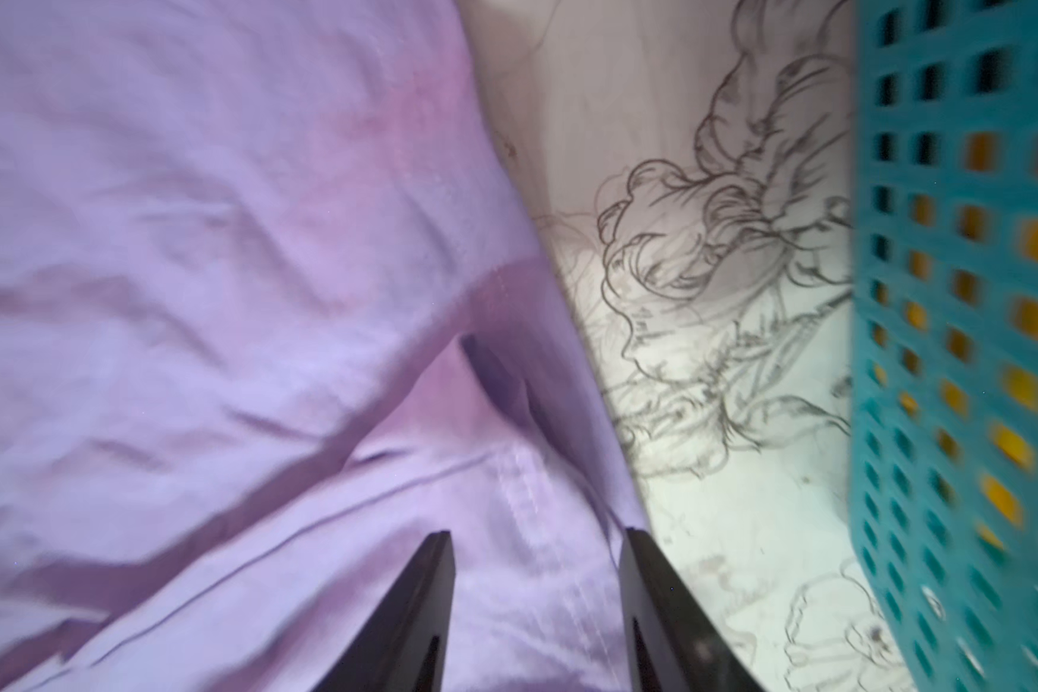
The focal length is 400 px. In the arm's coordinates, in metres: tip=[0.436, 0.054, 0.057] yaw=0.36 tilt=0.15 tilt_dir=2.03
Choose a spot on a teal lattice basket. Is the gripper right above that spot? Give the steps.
Teal lattice basket: pixel (984, 445)
Going straight down, the gripper lands at: (542, 447)
Gap right in the picture ≈ 0.079 m
Gap up in the picture ≈ 0.037 m
Picture right, in the arm's axes = (cos(yaw), sin(yaw)) = (cos(0.36), sin(0.36)) = (0.936, 0.352)
Picture up, in the arm's axes = (-sin(yaw), cos(yaw)) = (-0.352, 0.936)
Move = gap right × picture right + gap up × picture up = 0.079 × (0.936, 0.352) + 0.037 × (-0.352, 0.936) = (0.061, 0.062) m
New position = tip + move = (0.436, 0.054) + (0.061, 0.062) = (0.497, 0.116) m
Length of the move = √(0.061² + 0.062²) = 0.087 m
Lined up (within 0.02 m)? 0.087 ≥ 0.02, so no
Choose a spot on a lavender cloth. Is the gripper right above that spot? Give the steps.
Lavender cloth: pixel (282, 371)
Going straight down, the gripper lands at: (542, 447)
Gap right in the picture ≈ -0.082 m
Gap up in the picture ≈ 0.027 m
Picture right, in the arm's axes = (cos(yaw), sin(yaw)) = (cos(0.36), sin(0.36)) = (0.936, 0.352)
Picture up, in the arm's axes = (-sin(yaw), cos(yaw)) = (-0.352, 0.936)
Move = gap right × picture right + gap up × picture up = -0.082 × (0.936, 0.352) + 0.027 × (-0.352, 0.936) = (-0.086, -0.004) m
New position = tip + move = (0.436, 0.054) + (-0.086, -0.004) = (0.350, 0.050) m
Length of the move = √((-0.086)² + (-0.004)²) = 0.086 m
Lined up (within 0.02 m)? 0.086 ≥ 0.02, so no
